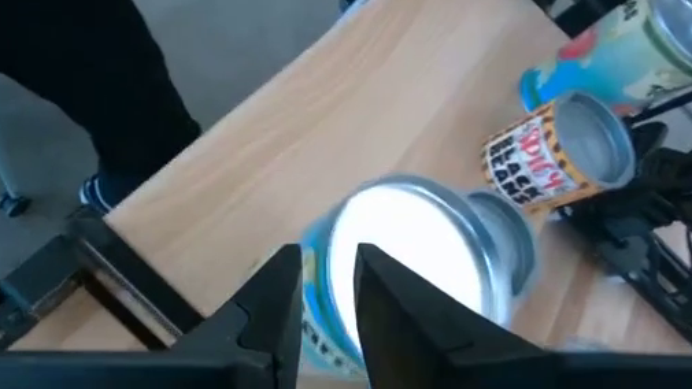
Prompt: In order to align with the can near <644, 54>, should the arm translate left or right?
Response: right

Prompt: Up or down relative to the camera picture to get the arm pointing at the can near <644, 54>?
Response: up

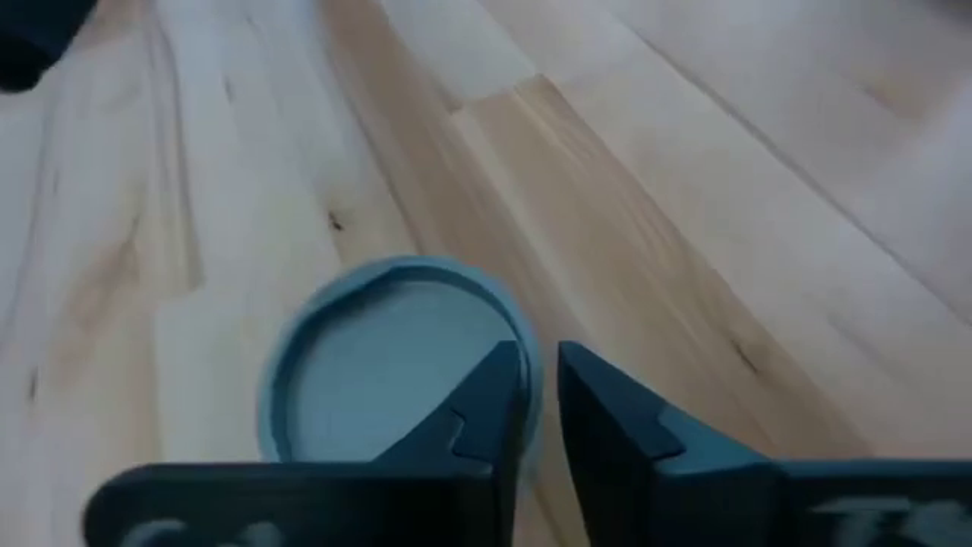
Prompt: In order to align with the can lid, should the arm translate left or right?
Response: left

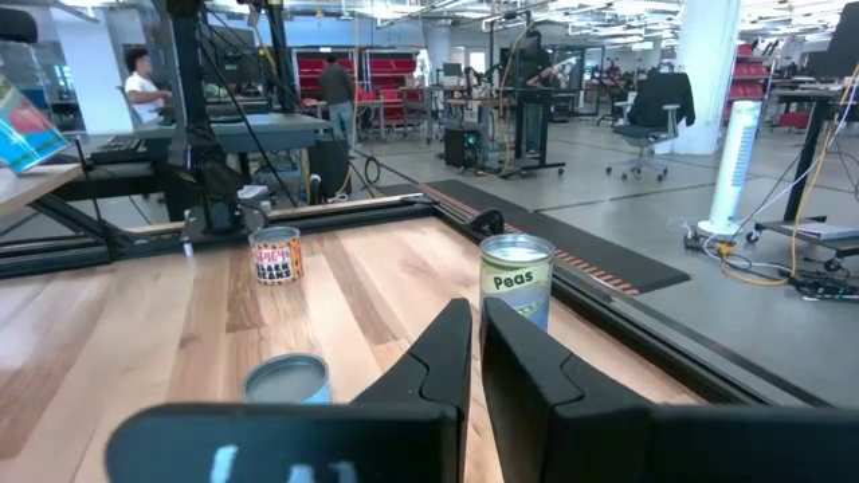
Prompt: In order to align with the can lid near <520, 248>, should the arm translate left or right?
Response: right

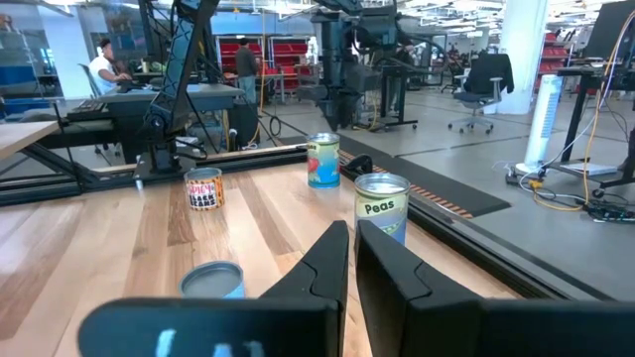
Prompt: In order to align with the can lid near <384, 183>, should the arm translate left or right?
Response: right

